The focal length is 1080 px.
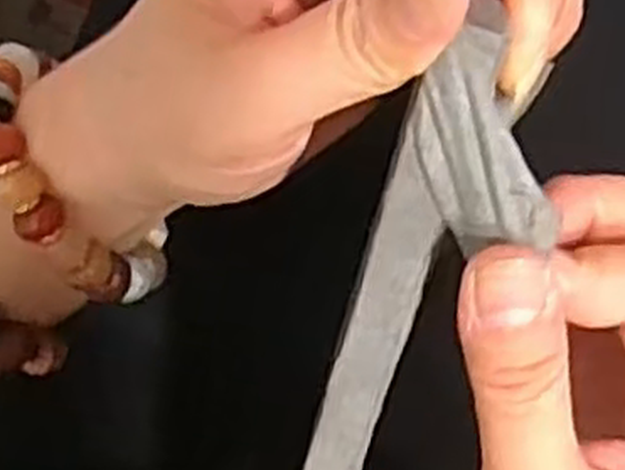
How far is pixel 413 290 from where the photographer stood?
0.233 m

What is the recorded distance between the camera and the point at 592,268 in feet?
0.718

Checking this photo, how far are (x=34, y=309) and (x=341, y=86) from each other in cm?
12.4

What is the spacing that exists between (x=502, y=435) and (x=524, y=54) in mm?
77

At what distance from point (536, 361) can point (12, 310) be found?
0.144 metres

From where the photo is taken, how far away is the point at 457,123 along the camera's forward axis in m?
0.206

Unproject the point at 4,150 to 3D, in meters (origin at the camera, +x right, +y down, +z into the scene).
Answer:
(-0.071, -0.019, 0.261)

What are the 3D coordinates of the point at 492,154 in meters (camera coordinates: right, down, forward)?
(0.035, -0.016, 0.207)

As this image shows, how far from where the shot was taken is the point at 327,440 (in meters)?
0.263

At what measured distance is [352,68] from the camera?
205 mm

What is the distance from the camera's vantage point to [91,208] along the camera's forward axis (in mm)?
267

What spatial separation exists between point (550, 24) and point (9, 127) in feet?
0.429

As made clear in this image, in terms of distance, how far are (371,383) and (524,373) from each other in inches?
1.84

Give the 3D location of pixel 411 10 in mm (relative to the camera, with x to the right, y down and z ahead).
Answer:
(18, -40, 194)

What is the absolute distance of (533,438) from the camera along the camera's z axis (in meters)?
0.213

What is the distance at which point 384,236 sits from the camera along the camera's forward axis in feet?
0.743

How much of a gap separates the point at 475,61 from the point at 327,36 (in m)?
0.028

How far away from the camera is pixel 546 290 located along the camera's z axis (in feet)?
0.690
